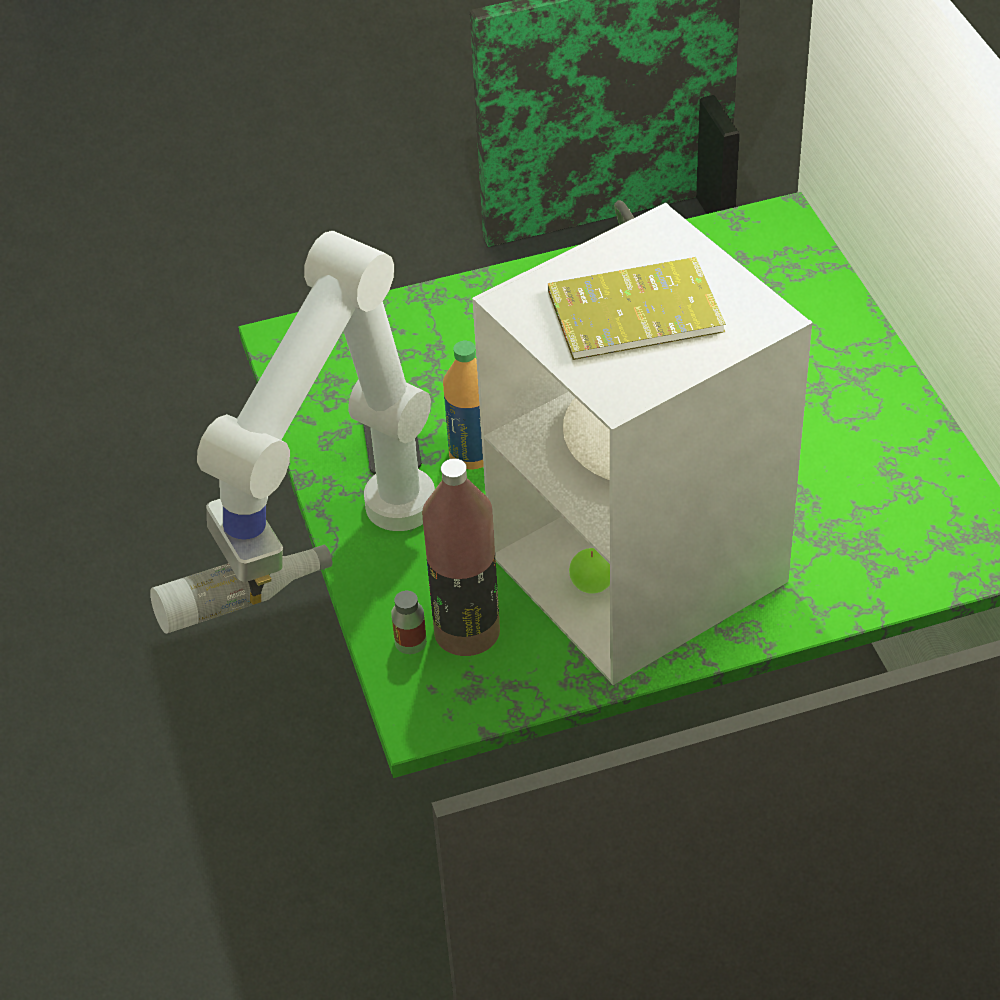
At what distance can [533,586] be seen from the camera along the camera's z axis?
9.253 feet

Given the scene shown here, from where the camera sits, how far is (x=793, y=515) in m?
2.717

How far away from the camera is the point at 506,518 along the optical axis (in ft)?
9.289

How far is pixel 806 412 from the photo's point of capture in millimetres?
3033

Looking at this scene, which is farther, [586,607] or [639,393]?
[586,607]

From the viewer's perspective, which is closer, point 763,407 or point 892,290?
point 763,407

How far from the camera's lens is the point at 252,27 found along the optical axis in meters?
4.934

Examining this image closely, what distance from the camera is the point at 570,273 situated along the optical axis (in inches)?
100.44

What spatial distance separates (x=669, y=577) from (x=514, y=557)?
299 millimetres

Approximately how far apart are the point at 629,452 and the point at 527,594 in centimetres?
45.8

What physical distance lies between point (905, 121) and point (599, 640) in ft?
2.787

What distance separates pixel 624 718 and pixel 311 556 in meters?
0.986

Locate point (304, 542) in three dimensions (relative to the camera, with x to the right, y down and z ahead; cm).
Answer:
(-35.6, 7.7, 380.8)

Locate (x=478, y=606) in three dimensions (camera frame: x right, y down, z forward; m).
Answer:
(-0.028, 0.137, 2.684)

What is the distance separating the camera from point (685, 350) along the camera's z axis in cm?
244.9

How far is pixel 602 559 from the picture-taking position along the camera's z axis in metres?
2.776

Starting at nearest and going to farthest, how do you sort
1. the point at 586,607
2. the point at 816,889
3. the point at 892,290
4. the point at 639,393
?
the point at 639,393, the point at 816,889, the point at 586,607, the point at 892,290
